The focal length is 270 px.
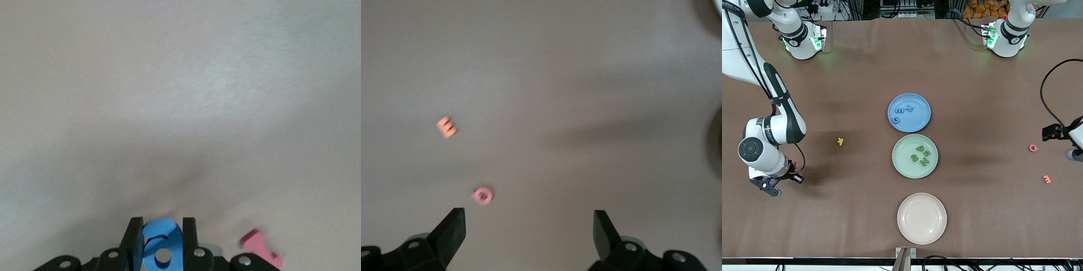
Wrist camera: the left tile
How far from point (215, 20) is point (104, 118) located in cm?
10.3

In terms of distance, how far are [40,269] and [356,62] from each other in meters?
0.228

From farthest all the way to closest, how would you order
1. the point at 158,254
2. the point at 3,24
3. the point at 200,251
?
the point at 3,24
the point at 158,254
the point at 200,251

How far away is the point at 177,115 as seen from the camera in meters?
0.188

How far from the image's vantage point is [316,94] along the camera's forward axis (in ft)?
0.625

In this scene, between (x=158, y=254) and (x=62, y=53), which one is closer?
(x=158, y=254)

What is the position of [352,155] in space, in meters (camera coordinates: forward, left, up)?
(0.193, -0.126, -0.015)

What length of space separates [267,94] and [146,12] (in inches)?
4.05

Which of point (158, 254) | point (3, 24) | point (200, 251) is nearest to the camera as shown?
point (200, 251)

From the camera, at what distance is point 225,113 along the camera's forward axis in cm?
18.9

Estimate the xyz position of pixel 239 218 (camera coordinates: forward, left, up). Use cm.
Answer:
(19.3, -4.2, -6.0)

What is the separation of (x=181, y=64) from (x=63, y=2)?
9.3 cm

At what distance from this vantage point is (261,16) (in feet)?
0.612

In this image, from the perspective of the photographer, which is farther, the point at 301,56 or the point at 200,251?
the point at 301,56

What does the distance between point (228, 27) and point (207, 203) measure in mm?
126

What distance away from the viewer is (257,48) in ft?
0.616

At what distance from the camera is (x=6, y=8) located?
0.596ft

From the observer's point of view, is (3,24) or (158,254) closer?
(158,254)

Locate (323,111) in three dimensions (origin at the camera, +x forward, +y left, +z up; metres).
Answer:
(0.191, -0.103, 0.017)

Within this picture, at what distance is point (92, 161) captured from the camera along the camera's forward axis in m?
0.188

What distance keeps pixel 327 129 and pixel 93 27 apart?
0.181 meters

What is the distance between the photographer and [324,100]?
191 millimetres

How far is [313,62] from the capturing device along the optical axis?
18.9cm
